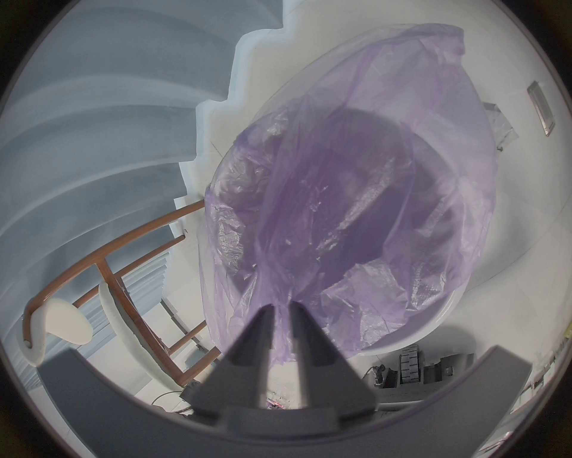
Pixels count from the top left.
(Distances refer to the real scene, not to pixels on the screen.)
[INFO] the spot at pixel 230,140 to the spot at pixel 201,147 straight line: 140 mm.
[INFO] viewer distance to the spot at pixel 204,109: 353 mm.
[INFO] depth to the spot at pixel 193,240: 658 mm.
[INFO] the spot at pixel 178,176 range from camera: 455 mm.
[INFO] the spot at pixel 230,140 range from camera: 363 mm.
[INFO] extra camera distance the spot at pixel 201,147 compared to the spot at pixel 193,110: 104 mm.
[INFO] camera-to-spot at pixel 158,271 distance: 1068 mm.
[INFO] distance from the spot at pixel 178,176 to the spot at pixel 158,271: 1088 mm.
